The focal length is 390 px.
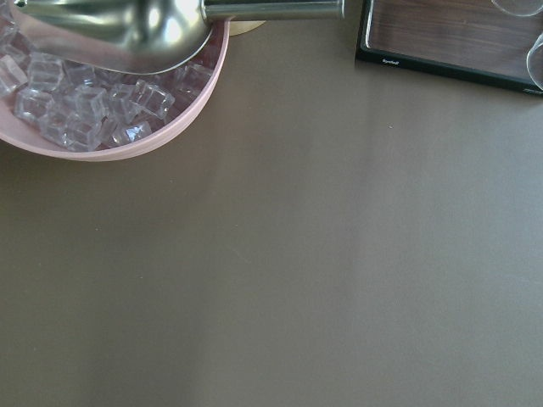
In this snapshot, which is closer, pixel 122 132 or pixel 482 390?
pixel 122 132

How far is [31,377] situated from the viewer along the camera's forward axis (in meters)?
0.318

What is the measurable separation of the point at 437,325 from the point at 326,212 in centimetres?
13.9

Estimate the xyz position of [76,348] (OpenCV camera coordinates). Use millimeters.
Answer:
(-162, 121, 324)

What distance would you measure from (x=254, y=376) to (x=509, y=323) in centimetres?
23.1

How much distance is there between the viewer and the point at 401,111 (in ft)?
1.239

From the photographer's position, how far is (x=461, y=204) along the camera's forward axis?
0.366 metres

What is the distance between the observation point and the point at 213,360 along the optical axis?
1.081 feet

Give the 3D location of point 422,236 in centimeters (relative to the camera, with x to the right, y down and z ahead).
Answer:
(13.7, 3.1, 35.8)

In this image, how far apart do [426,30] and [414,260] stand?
8.92 inches

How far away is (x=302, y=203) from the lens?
0.357 meters

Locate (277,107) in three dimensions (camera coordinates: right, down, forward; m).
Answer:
(0.004, -0.090, 0.370)

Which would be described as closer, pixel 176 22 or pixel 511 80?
pixel 176 22

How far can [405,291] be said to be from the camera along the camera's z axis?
34.9 cm

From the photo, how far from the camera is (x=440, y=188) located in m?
0.367

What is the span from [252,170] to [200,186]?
0.049 m

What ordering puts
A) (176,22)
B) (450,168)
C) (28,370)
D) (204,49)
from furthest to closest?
(450,168)
(28,370)
(204,49)
(176,22)

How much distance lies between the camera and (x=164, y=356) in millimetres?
328

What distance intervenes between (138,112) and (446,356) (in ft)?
1.080

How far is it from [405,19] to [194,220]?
28.5 cm

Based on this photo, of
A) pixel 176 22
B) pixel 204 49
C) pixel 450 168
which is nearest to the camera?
pixel 176 22

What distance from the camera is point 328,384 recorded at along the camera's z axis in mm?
332

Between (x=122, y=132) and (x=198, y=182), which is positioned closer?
(x=122, y=132)
